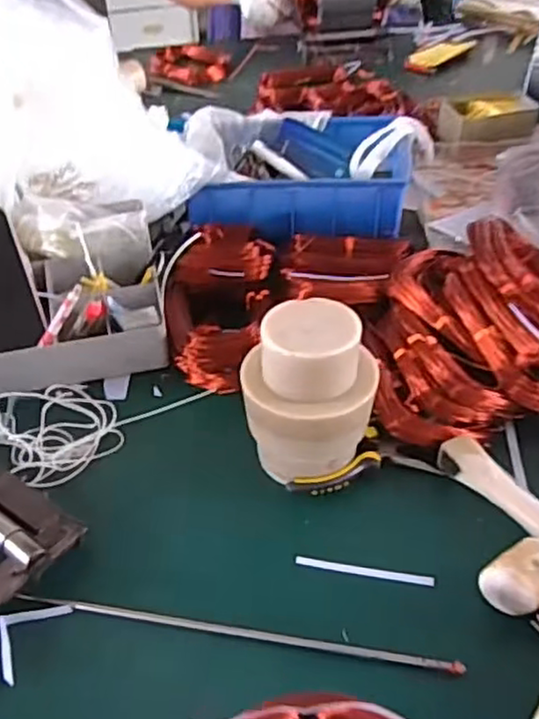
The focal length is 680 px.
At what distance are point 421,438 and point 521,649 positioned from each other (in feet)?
0.708

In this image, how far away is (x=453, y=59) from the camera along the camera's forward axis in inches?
60.07

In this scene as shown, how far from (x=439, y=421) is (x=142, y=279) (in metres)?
0.360

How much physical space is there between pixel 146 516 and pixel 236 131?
2.186 ft

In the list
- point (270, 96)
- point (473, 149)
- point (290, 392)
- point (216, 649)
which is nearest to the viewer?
point (216, 649)

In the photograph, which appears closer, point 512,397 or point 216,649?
point 216,649

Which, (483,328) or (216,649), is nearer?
(216,649)

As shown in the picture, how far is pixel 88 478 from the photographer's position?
620 mm

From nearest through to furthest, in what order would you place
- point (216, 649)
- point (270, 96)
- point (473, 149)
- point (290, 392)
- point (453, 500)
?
1. point (216, 649)
2. point (290, 392)
3. point (453, 500)
4. point (473, 149)
5. point (270, 96)

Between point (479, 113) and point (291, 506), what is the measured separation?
2.652 feet

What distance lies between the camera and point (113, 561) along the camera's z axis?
0.579m

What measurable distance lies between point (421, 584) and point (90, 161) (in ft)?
2.001

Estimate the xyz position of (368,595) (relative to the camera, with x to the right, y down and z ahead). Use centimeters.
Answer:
(8.2, 19.8, 54.5)

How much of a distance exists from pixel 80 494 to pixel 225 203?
0.483 meters

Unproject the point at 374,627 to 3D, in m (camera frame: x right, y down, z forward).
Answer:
(0.085, 0.221, 0.533)

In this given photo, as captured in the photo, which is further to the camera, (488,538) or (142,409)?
(142,409)

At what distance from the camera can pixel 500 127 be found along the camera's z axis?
114.6 cm

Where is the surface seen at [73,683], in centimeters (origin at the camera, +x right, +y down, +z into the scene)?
(-14.7, 24.5, 46.9)

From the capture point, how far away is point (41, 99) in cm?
79.2

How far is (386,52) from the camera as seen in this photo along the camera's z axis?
59.62 inches

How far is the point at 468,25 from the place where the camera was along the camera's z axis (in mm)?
1659

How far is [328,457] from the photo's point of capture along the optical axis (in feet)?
1.919

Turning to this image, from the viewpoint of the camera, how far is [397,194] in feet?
3.019
